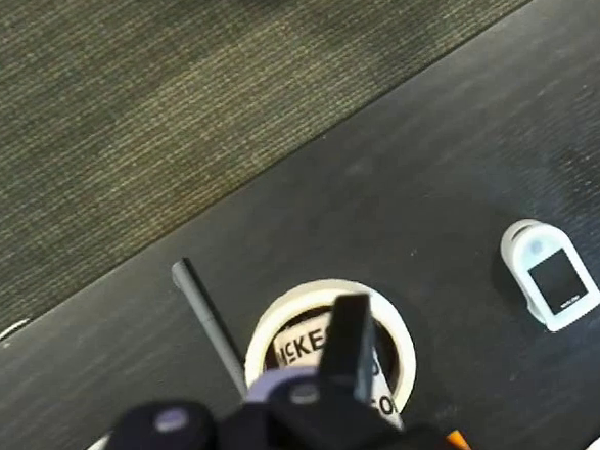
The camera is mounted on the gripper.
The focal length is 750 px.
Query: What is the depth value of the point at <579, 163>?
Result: around 429 mm
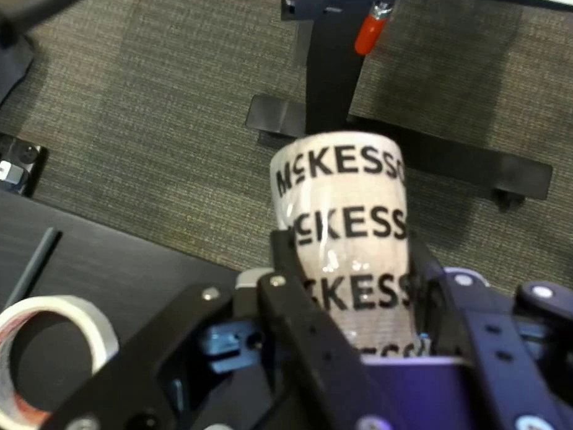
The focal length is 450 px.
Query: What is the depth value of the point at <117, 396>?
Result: around 83 mm
